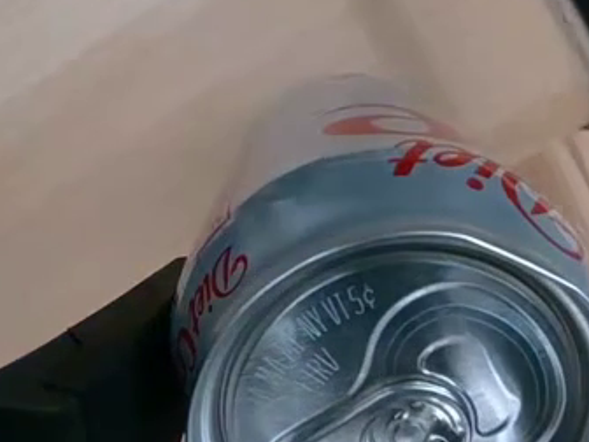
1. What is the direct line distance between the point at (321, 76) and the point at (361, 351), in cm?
13.6 cm.
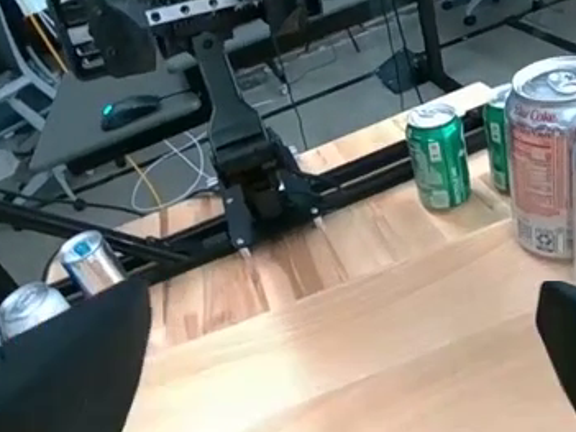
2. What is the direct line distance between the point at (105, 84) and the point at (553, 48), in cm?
229.9 cm.
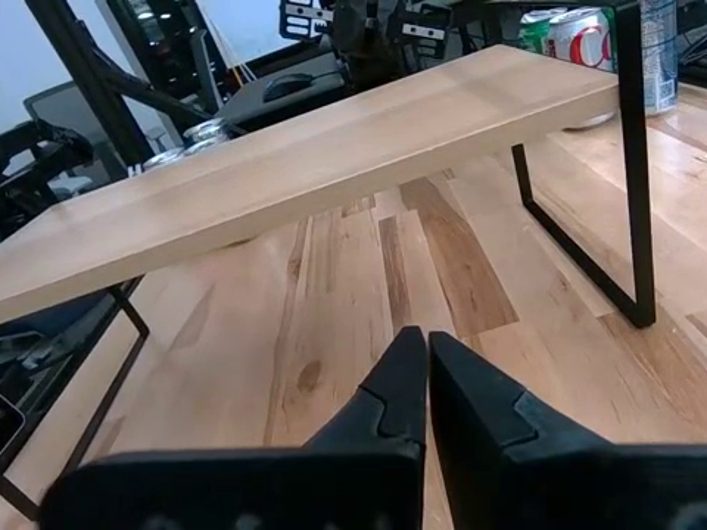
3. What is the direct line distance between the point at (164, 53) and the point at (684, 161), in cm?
376.8 cm.
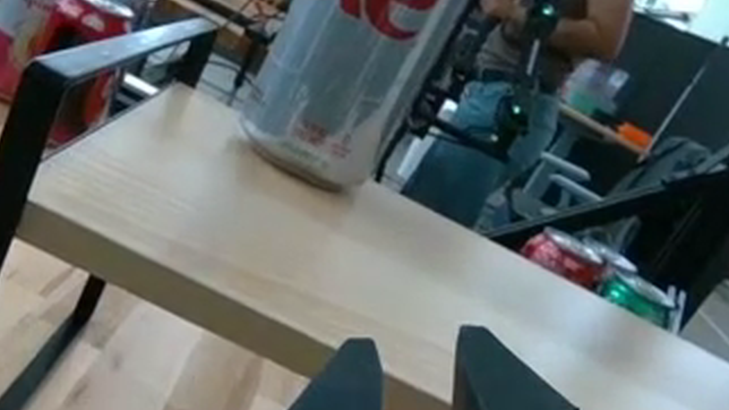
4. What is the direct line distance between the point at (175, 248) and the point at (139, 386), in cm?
20.8 cm.
